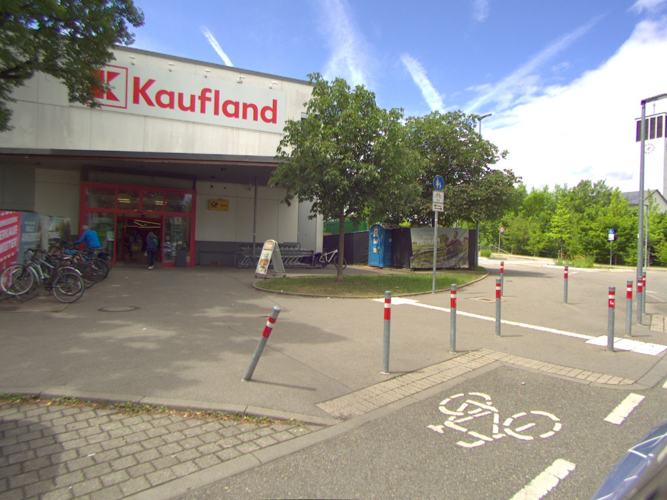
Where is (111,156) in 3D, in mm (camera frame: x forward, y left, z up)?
(16758, 9299, 3791)

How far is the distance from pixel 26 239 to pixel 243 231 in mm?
11701

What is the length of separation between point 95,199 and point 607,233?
138ft

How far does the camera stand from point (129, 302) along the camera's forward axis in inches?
364

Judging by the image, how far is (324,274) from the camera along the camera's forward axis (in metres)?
16.1

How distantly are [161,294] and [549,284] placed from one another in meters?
12.0

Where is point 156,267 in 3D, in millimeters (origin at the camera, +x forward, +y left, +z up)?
(17972, 7846, -736)

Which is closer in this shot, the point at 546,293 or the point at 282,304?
the point at 282,304

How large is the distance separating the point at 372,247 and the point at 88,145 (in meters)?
14.9

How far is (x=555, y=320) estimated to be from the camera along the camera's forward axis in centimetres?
832

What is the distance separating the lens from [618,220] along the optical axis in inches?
1555

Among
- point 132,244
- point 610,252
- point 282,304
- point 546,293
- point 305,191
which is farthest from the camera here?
point 610,252

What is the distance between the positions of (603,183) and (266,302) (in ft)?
190

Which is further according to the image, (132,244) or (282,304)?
(132,244)

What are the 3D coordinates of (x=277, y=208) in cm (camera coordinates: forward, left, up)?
(2322, 322, 226)

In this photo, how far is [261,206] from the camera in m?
22.9

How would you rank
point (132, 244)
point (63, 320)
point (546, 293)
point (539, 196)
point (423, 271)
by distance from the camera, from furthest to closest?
point (539, 196) > point (132, 244) > point (423, 271) > point (546, 293) > point (63, 320)

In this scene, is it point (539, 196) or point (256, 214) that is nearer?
point (256, 214)

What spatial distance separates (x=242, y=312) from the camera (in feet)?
27.1

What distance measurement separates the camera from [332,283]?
1308 centimetres

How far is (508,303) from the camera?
33.2 feet

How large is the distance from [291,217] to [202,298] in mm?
13864

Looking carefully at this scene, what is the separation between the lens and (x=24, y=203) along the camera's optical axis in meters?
18.3
